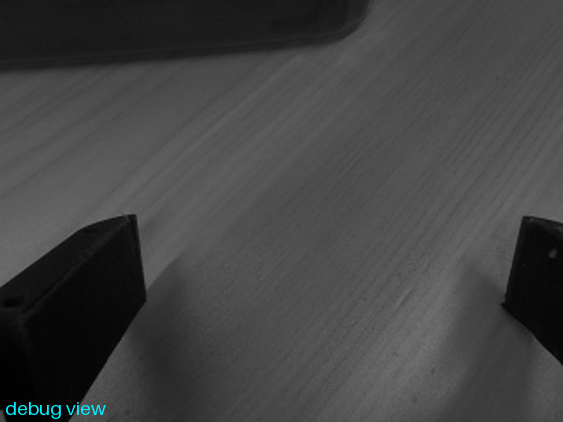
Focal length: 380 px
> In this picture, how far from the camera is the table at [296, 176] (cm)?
11.6
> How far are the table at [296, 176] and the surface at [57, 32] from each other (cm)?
10.3
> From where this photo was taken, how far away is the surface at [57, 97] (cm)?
13.2
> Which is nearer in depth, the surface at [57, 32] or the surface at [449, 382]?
surface at [449, 382]
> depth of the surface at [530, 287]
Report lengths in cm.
7.9
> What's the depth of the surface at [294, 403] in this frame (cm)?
8.9
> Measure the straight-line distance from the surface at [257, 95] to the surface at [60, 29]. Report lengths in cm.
7.6
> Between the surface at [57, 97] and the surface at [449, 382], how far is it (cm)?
14.8
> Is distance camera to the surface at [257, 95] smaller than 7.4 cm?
No
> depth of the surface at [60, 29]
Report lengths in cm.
13.7
